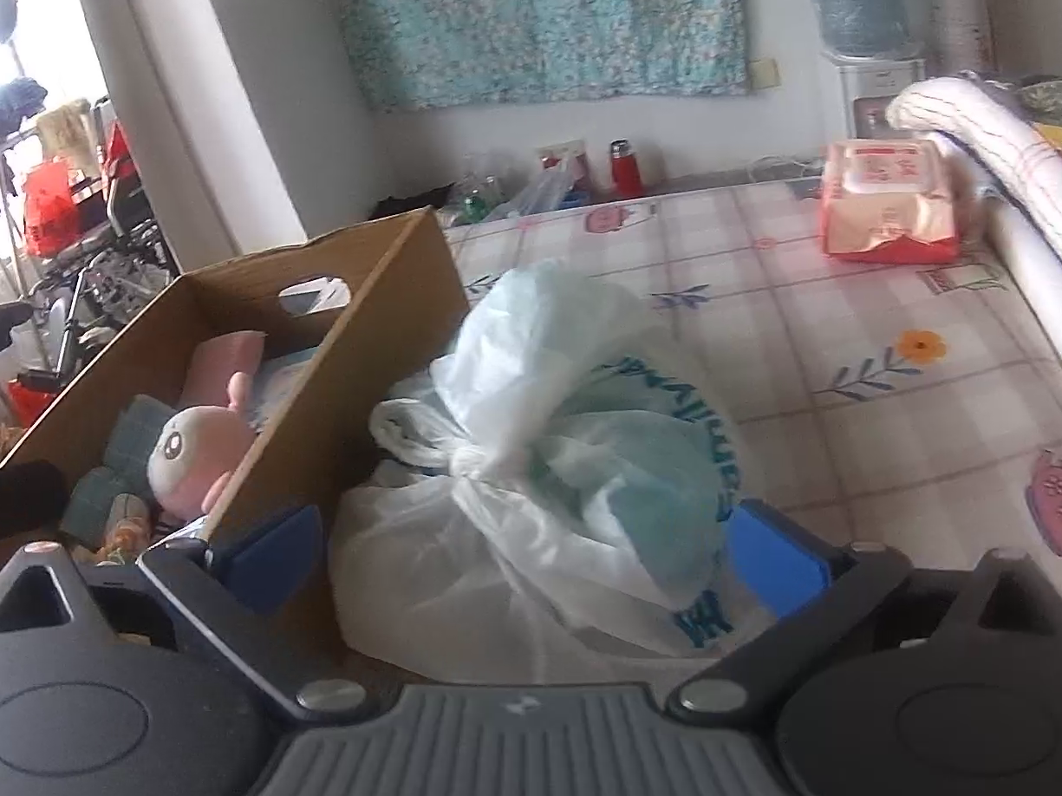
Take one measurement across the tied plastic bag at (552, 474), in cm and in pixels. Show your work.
Actual span ≈ 16.6 cm
Edges: (380, 468), (740, 482)
Span in the image = sqrt((740 - 380)^2 + (482 - 468)^2) = 360 px
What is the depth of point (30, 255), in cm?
182.4
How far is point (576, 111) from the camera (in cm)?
187.2
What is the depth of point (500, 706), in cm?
5.6
